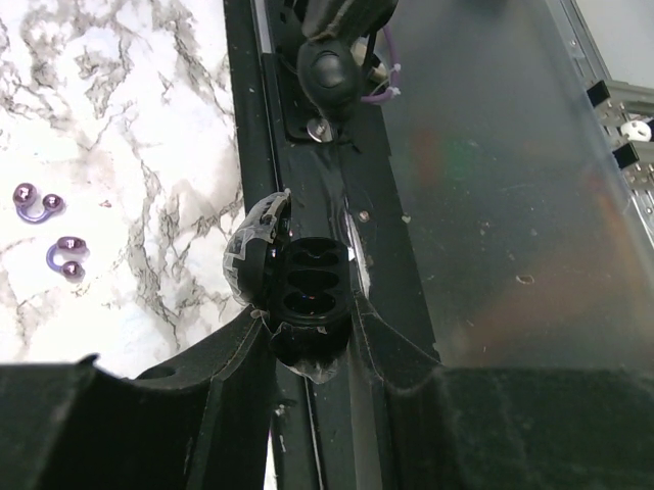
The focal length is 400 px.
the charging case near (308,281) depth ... 13.0 cm
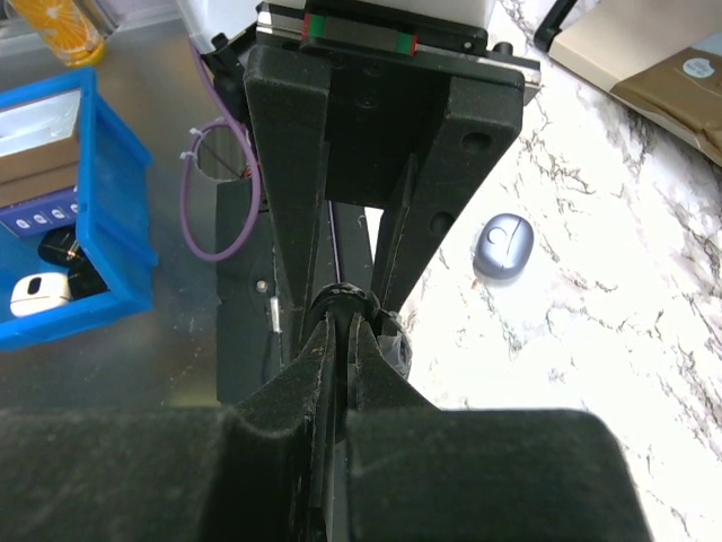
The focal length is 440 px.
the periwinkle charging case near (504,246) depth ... 39.7 cm
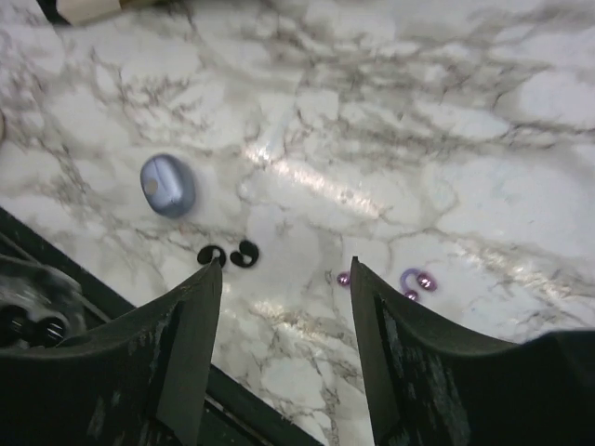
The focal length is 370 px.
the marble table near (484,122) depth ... 29.4 cm
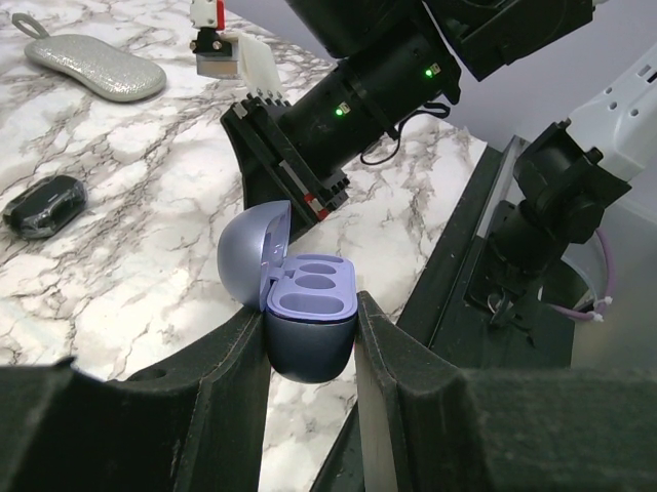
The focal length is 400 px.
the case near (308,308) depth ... 11.8 cm
